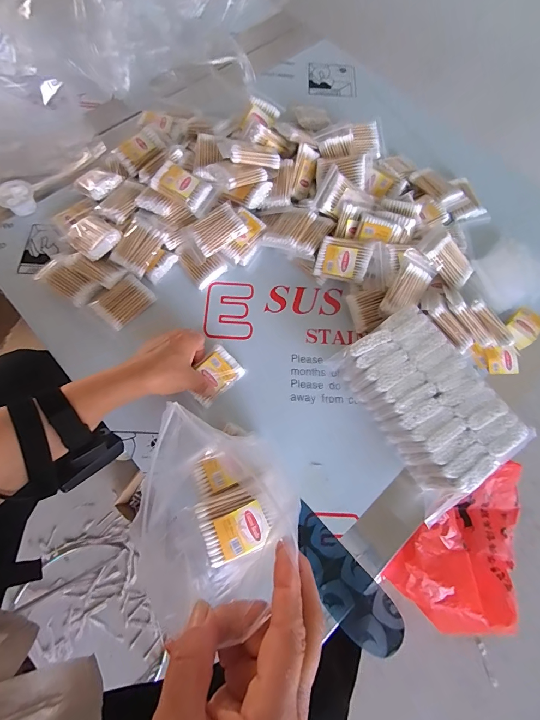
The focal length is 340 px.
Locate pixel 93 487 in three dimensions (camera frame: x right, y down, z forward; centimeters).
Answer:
(-42.9, 30.9, 83.7)

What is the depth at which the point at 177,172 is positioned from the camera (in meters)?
0.50

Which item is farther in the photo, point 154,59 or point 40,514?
point 40,514

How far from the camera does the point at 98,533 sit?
0.80 meters

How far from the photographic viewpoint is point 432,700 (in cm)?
76.0

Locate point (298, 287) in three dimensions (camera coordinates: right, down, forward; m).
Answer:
(0.043, -0.110, 0.526)

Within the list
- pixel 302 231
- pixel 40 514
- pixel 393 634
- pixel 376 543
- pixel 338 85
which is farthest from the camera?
pixel 40 514

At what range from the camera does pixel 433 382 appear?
0.41m

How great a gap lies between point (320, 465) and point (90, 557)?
65.2cm

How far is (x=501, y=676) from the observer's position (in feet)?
2.43

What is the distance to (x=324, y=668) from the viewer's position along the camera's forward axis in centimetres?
41.5

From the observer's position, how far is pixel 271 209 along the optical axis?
53.3 cm

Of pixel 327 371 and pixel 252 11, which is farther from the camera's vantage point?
pixel 252 11

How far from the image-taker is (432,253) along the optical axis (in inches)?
19.00

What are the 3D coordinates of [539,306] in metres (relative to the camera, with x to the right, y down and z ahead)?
(0.400, -0.080, 0.513)

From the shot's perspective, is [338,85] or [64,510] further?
[64,510]

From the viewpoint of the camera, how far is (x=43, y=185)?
22.35 inches

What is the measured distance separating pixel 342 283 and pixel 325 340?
0.10 meters

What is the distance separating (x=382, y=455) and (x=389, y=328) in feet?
0.54

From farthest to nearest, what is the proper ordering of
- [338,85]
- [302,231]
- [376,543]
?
[338,85] > [302,231] > [376,543]

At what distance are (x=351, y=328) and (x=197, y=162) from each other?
0.35 meters

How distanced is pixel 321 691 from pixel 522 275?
61.4 cm

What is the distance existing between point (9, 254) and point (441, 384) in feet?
2.12
